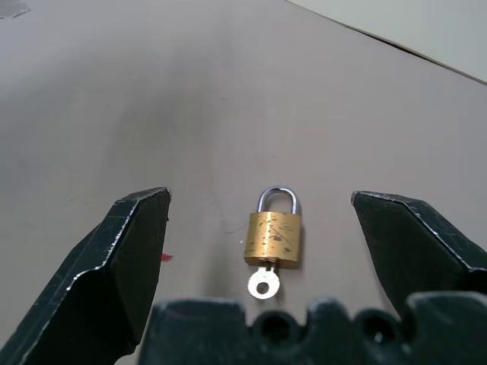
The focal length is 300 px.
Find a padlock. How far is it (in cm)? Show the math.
Position in the image: (275, 231)
Endpoints: (246, 241), (299, 243)
Size in the image = √((299 - 246)² + (243 - 241)²) = 53 px
True size ≈ 2.1 cm
Distance = focal length · true size / size in the image = 300 · 2.1 / 53 = 11.9 cm
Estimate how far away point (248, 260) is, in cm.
11.8
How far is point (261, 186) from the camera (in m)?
0.14
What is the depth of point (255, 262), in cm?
11.8
